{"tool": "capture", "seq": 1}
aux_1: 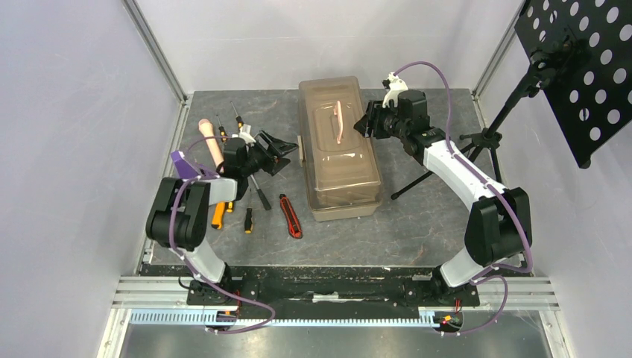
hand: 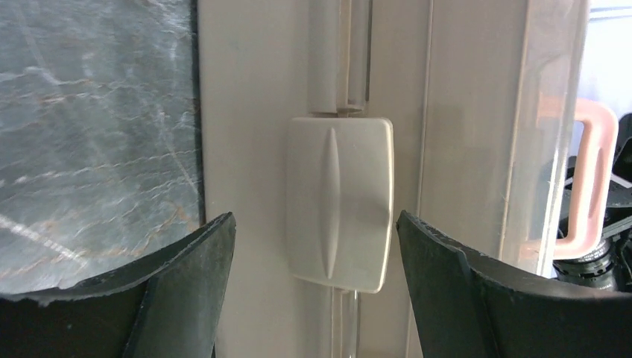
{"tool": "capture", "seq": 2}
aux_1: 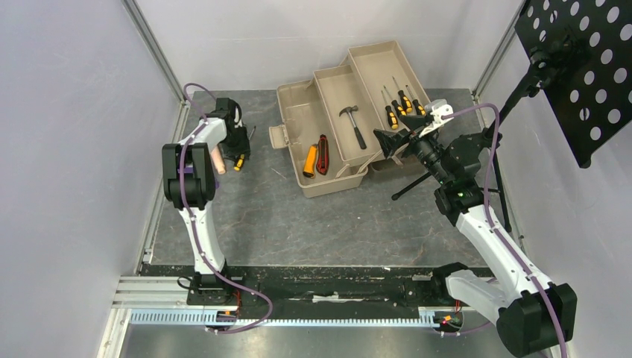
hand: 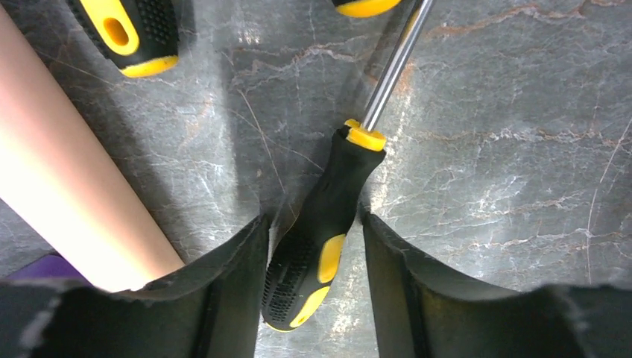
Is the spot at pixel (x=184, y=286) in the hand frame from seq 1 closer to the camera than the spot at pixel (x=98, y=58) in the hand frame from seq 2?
yes

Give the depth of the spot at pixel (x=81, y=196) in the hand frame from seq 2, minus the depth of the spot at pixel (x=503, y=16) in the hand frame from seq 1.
-44 mm

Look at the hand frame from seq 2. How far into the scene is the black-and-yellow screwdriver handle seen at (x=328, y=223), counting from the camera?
~130 mm

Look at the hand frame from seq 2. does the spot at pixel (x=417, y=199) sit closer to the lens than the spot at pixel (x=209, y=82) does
no

